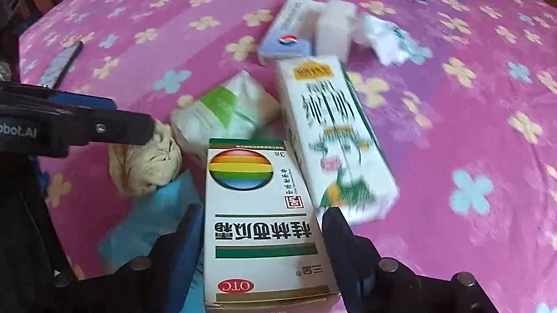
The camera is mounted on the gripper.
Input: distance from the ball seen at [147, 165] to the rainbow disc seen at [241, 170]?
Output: Roughly 0.064 meters in a straight line.
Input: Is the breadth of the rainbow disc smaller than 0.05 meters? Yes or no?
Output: Yes.
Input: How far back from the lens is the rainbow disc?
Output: It's about 0.137 meters away.
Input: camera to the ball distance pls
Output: That's 0.160 meters.
